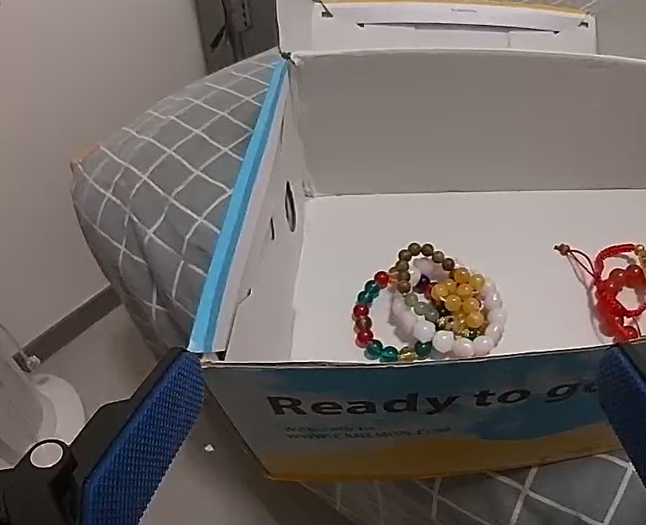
The spot at pixel [530, 319] lies at roughly 29 cm from the camera.
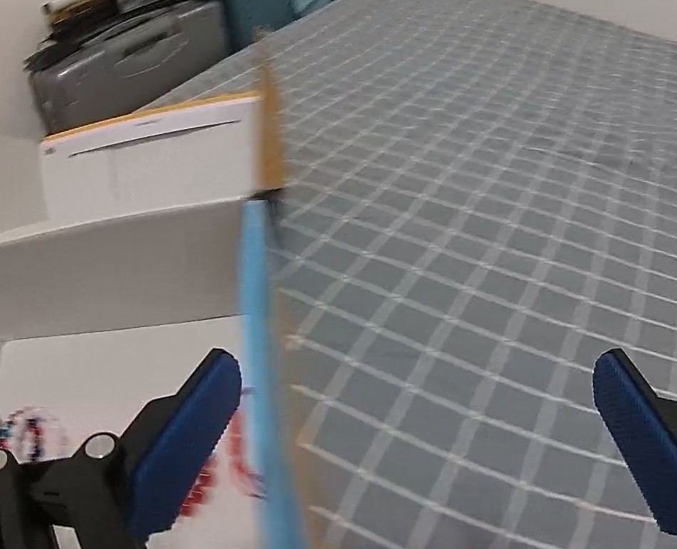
The spot at pixel [582, 503] lies at roughly 23 cm from the camera.
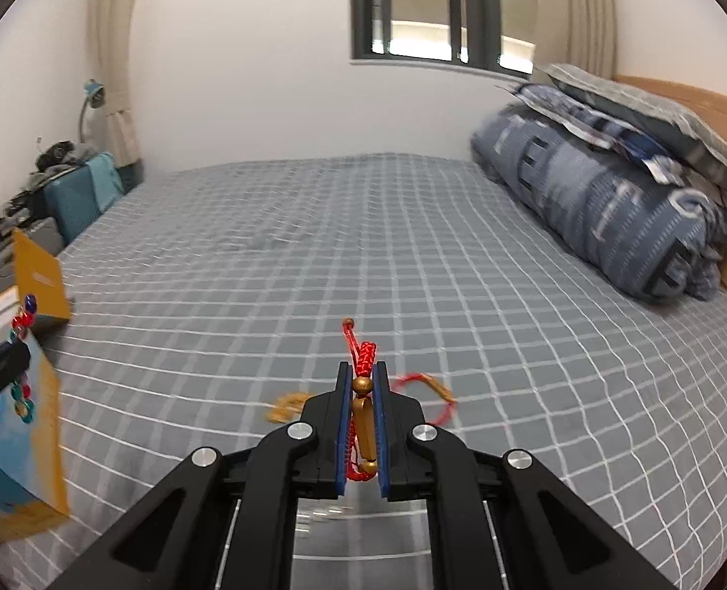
The spot at pixel [411, 437] lies at roughly 7 cm from the camera.
